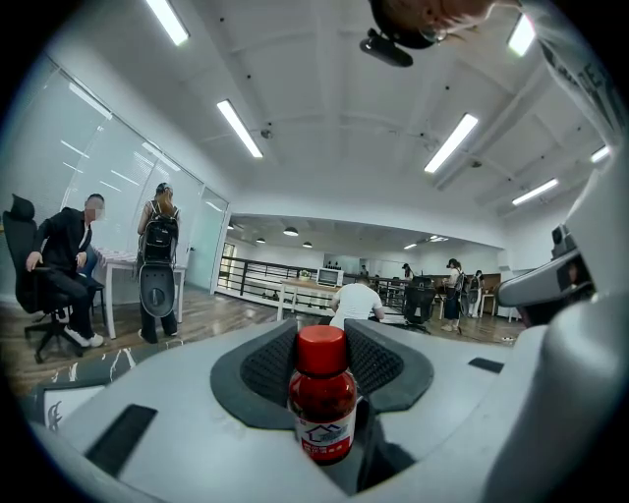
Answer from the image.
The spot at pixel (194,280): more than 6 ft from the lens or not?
yes

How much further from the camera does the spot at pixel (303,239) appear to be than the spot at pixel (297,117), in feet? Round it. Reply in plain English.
The extra depth of the spot at pixel (303,239) over the spot at pixel (297,117) is 10 ft.

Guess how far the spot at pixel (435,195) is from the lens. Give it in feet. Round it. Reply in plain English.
From where the picture was taken, the spot at pixel (435,195) is about 10 ft away.

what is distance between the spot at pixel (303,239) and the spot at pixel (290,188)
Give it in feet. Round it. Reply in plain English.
Straight-line distance, the spot at pixel (303,239) to the spot at pixel (290,188): 7 ft.

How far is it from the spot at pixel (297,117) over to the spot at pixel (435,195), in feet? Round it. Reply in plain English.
A string stretched from the spot at pixel (297,117) to the spot at pixel (435,195) would measure 12 ft.

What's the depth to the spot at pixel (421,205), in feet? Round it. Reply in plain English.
The picture puts the spot at pixel (421,205) at a depth of 10 ft.

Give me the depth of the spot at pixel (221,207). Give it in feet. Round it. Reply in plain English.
The spot at pixel (221,207) sits 10 ft from the camera.

